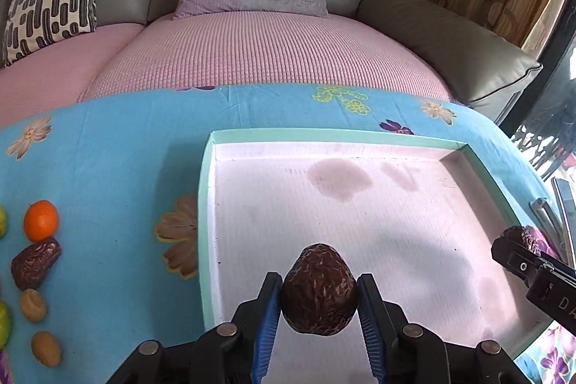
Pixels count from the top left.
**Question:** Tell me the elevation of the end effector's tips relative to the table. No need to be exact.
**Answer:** 4cm.

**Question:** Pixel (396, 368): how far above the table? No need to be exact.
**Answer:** 10cm.

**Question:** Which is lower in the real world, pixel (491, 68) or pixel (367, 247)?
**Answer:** Pixel (367, 247).

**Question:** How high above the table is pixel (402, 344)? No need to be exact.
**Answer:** 9cm.

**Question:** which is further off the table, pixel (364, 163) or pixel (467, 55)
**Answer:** Pixel (467, 55).

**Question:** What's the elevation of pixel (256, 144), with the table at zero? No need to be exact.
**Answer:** 2cm.

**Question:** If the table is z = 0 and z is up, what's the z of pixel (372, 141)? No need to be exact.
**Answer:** 2cm.

